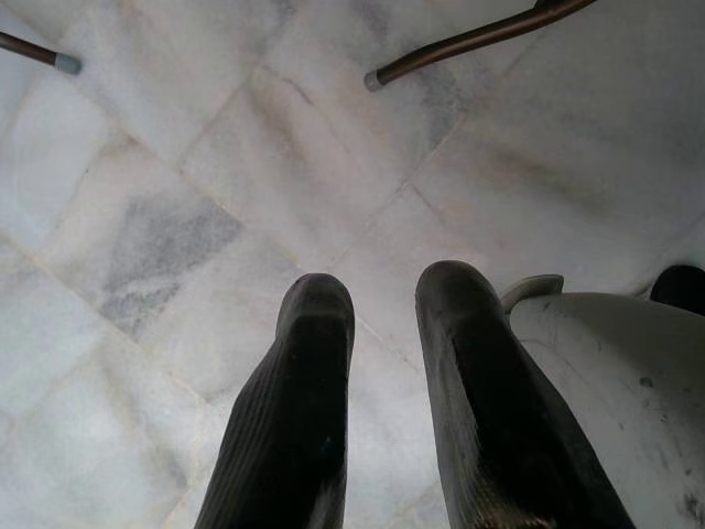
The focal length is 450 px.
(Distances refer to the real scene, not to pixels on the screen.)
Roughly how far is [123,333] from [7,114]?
0.398 meters

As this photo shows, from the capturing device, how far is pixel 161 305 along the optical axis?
2.294ft

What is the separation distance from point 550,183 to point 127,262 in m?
0.644

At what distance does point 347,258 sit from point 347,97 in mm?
232

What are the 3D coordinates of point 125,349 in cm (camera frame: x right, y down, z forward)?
(-37.1, 13.9, 71.1)

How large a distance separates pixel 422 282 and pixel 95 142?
0.754m

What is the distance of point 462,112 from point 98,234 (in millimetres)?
585

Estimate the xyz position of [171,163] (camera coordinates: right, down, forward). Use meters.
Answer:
(-0.285, -0.151, 0.685)

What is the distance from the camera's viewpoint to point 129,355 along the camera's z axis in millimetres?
711

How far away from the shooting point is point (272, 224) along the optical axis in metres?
0.670

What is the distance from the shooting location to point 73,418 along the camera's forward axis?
72.9 centimetres

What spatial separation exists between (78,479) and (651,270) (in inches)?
36.90

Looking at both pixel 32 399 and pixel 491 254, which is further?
pixel 32 399

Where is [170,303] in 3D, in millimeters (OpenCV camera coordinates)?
(-292, 64, 697)

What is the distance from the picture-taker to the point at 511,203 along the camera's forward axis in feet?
2.065

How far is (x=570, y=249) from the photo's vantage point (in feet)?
2.042

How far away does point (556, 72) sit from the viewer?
0.611 m

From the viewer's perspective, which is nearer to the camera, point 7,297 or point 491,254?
point 491,254

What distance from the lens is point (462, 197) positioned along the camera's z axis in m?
0.637

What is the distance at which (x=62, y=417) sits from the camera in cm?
73.2
